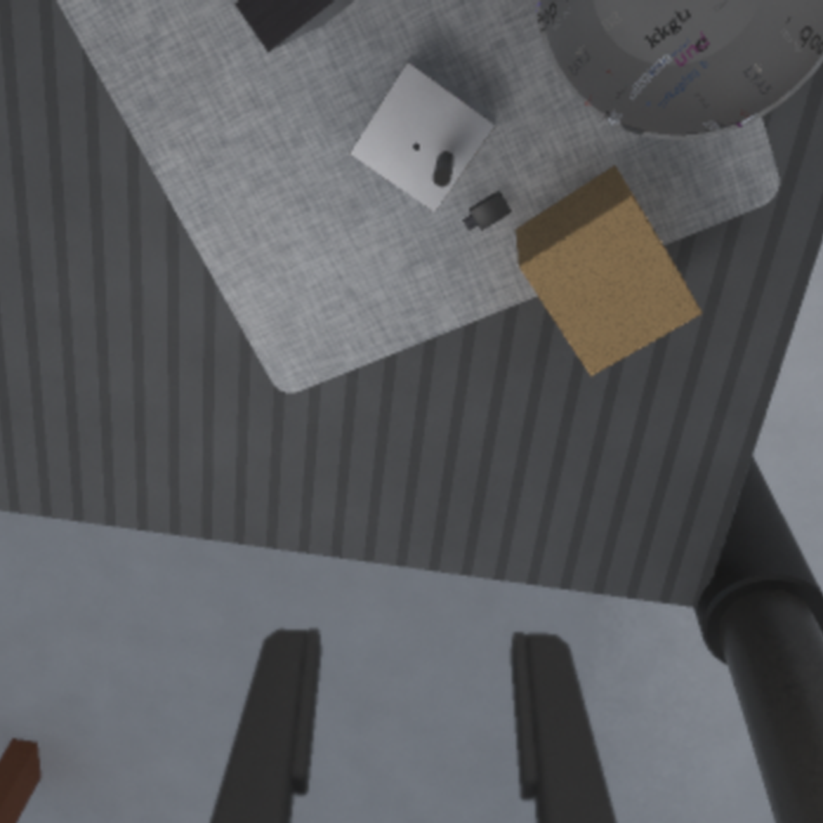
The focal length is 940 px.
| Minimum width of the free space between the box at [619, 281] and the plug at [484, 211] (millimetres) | 11 |
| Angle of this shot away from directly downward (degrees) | 27 |
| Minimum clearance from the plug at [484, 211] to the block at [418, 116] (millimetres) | 19 |
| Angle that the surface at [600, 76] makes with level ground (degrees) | 51 |
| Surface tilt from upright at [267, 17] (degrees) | 90 |
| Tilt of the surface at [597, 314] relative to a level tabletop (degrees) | 0 |
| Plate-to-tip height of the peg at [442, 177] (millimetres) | 45 |
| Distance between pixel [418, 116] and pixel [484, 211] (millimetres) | 75 |
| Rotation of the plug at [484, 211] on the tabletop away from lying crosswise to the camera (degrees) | 33 |
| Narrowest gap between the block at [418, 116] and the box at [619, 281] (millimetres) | 50 |
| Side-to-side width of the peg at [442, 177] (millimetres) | 10 |
